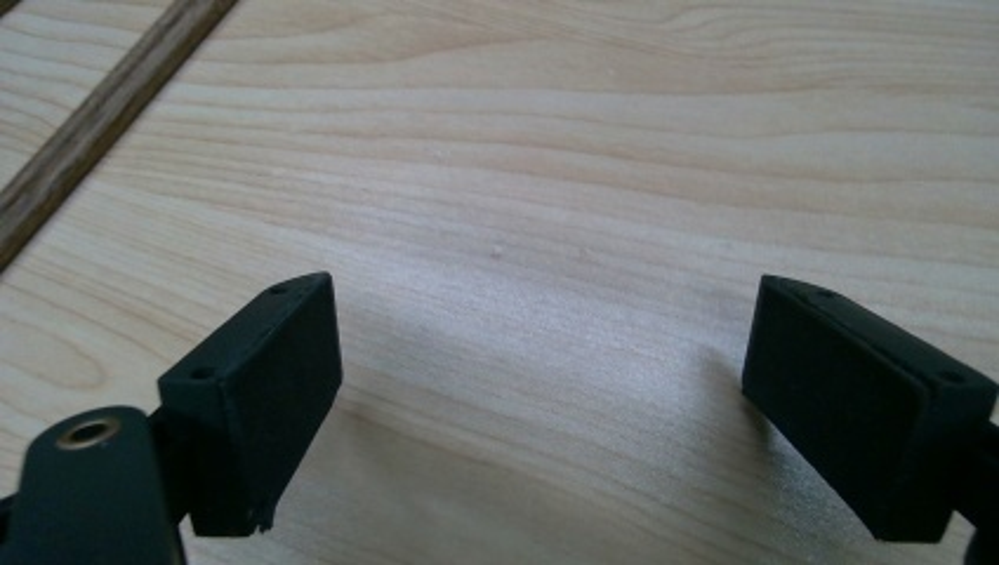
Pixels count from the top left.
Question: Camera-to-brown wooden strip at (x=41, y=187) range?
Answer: 142 millimetres

